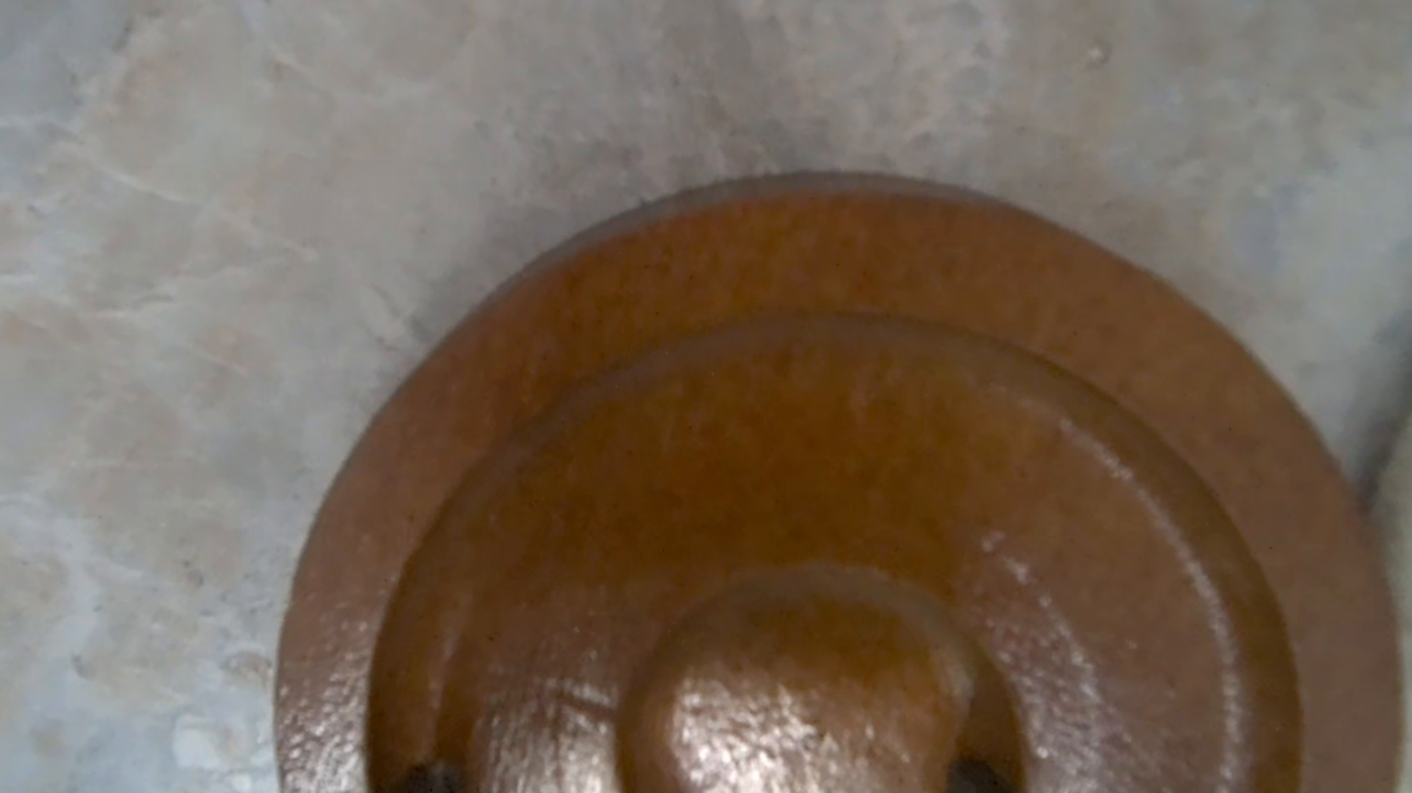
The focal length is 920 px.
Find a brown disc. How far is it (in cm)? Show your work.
Pixel: (831, 496)
Edges: (288, 614), (1390, 614)
Span in the image = 1390 - 288 = 1102 px
Actual span ≈ 10.8 cm
Distance from the camera = focal length * actual span / span in the image = 920 * 10.8 / 1102 = 9.0 cm
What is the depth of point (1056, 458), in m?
0.087
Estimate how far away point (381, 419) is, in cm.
9.0
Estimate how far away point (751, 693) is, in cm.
9.4
